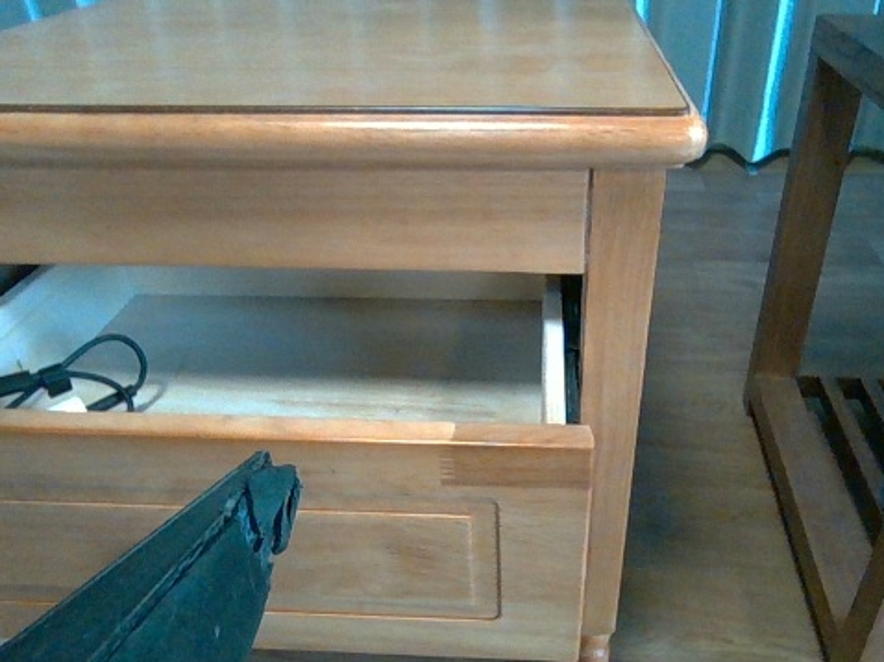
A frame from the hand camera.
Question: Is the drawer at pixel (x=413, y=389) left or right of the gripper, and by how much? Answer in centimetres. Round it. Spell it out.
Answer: Seven centimetres to the left.

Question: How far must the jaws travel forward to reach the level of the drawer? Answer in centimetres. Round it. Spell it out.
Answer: Thirty-two centimetres.

